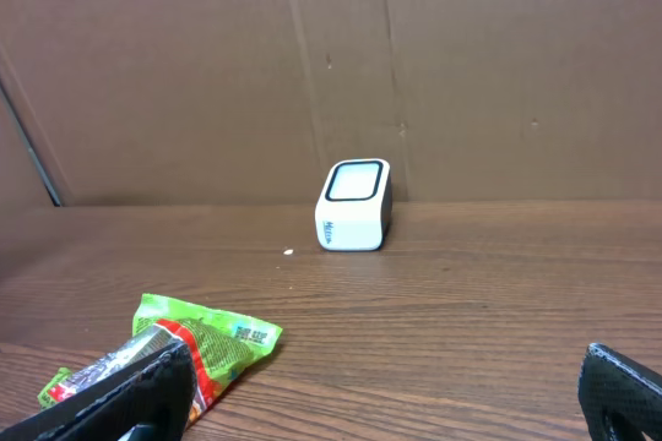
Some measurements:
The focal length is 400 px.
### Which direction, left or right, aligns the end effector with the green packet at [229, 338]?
Left, judging by the image.

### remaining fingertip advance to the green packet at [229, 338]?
I'd say 20.7cm.

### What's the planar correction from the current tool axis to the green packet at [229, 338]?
Go 14.1cm to the left and 17.5cm down.

